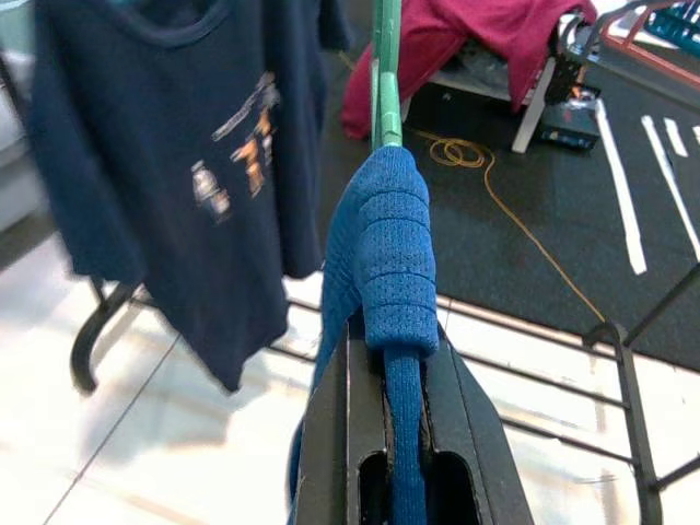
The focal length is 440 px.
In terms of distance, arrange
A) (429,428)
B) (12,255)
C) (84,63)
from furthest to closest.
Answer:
(12,255) → (84,63) → (429,428)

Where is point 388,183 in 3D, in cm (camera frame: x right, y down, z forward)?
(0.9, -1.7, 10.4)

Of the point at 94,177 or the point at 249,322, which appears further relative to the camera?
the point at 249,322

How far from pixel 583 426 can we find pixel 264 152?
780 millimetres

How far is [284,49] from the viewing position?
459 millimetres

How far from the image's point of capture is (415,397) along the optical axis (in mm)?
73

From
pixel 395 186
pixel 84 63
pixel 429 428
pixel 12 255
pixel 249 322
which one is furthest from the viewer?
pixel 12 255

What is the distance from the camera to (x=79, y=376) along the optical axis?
776mm

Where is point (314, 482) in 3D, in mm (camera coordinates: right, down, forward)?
(-5, 32, 63)

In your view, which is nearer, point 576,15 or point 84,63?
point 84,63

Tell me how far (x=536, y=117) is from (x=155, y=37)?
1.28m

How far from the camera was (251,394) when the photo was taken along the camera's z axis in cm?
82.8

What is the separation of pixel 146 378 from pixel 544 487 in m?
0.74

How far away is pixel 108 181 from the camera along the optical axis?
0.37m

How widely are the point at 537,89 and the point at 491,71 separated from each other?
0.17 m

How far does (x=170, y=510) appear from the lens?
68.4 cm

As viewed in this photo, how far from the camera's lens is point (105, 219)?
37.1 centimetres

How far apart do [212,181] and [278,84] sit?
131 mm

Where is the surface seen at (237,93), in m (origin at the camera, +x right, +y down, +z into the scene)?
(-0.110, -0.160, 0.429)

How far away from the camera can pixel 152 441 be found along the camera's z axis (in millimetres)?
750

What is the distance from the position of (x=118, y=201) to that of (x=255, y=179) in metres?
0.16

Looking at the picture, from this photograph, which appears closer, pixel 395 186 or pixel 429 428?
pixel 429 428

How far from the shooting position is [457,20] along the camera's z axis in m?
1.21
